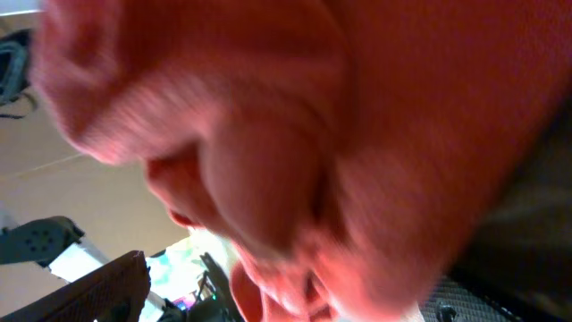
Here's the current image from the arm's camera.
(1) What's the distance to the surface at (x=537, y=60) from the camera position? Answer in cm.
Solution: 5.4 centimetres
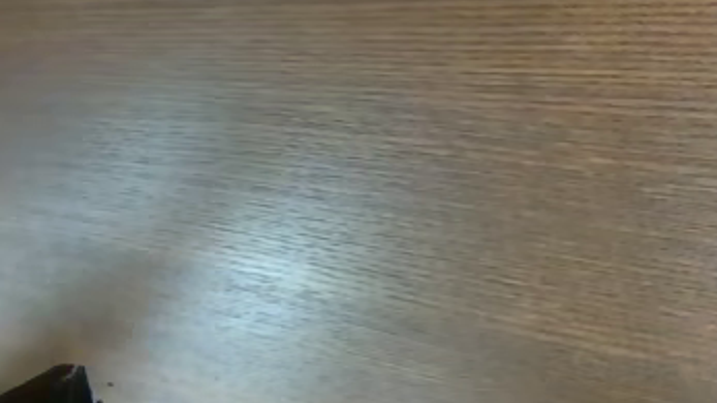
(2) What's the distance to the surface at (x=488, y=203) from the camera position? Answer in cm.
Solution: 20.3 centimetres
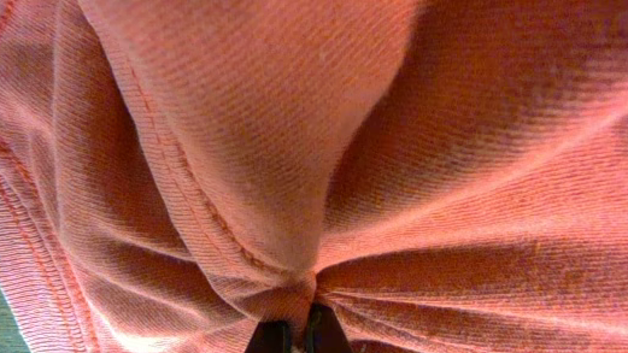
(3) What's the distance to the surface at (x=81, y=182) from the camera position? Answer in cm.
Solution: 9.3 centimetres
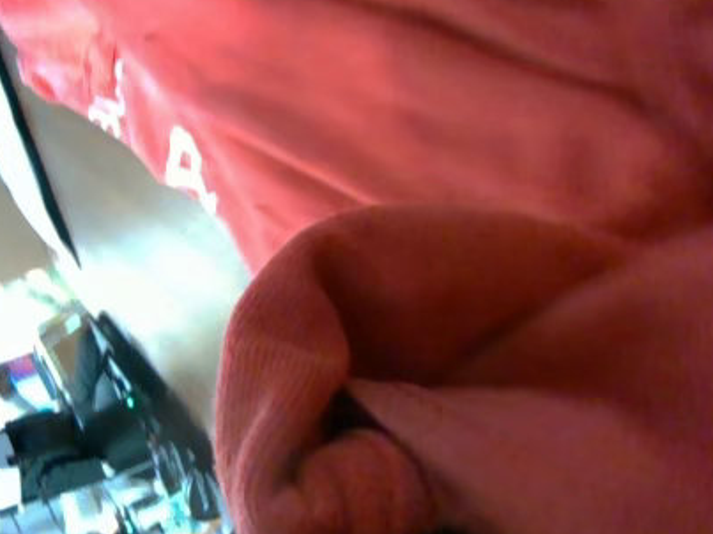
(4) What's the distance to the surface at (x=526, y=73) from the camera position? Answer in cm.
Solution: 13.4 centimetres
